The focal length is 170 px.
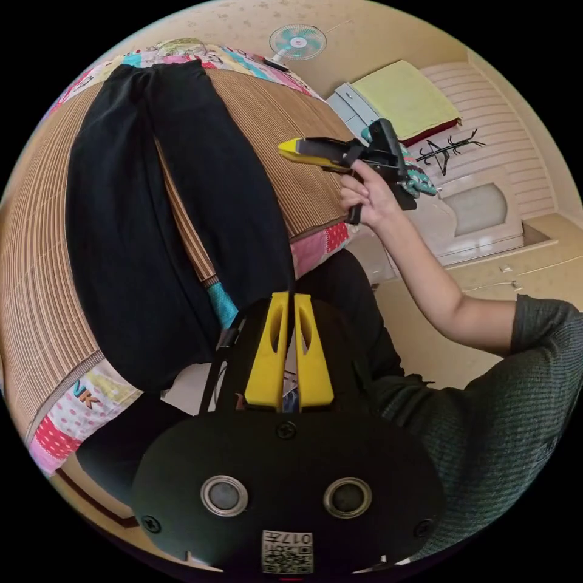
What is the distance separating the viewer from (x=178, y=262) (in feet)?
0.59

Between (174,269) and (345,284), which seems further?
(345,284)

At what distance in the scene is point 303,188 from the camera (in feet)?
1.22

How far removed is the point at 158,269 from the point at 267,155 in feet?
1.16

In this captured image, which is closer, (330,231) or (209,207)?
(209,207)

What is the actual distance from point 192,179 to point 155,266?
0.520ft

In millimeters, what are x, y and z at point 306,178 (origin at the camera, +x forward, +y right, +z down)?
(390, 34, -319)

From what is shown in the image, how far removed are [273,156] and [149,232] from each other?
337mm

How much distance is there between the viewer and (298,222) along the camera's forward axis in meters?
0.34

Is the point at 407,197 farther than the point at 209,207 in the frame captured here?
Yes

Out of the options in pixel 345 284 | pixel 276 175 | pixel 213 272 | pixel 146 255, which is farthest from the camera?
pixel 345 284

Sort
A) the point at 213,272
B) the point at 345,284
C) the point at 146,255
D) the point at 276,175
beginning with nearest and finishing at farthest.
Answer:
1. the point at 146,255
2. the point at 213,272
3. the point at 276,175
4. the point at 345,284

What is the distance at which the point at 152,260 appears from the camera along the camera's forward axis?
0.16 m

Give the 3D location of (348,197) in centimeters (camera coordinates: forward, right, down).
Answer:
(24.1, 8.8, -16.3)

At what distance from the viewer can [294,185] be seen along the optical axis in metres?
0.35

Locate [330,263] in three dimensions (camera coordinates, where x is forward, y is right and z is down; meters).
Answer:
(0.491, 0.106, -0.102)

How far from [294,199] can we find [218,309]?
0.927ft

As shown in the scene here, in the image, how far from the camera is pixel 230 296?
0.746 ft

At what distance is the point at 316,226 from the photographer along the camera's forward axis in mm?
370

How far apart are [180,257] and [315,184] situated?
0.40 m

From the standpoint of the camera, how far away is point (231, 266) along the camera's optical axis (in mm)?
229

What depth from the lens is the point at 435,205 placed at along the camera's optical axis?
1538mm

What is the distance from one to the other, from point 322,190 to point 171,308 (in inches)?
18.14
